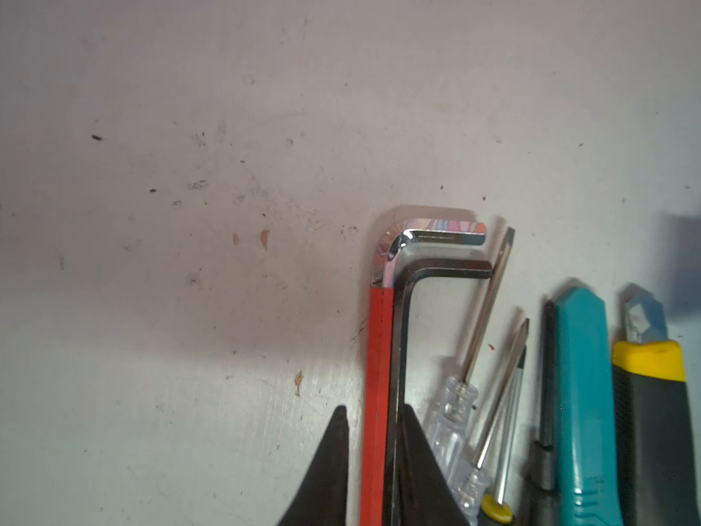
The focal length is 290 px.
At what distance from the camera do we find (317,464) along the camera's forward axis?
7.1 centimetres

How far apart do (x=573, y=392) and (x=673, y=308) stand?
7.2cm

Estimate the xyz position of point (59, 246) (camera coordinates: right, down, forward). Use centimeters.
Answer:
(-12.3, -0.7, 13.3)

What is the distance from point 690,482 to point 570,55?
20.1 cm

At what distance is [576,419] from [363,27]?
19.5cm

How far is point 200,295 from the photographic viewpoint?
136 millimetres

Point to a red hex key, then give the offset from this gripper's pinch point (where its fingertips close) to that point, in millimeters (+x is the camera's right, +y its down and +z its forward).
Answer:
(375,364), offset (6, -8, 36)

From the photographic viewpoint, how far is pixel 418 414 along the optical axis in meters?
0.14

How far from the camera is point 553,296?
0.458 feet

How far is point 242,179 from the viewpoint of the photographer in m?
0.13

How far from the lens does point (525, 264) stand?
138mm

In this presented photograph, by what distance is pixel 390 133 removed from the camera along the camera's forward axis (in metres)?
0.13

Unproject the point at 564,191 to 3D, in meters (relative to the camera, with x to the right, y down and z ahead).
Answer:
(0.104, -0.033, 0.136)

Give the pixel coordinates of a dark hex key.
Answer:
(400,346)

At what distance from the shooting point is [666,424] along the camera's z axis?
0.431 feet

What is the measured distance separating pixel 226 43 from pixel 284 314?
0.369 ft
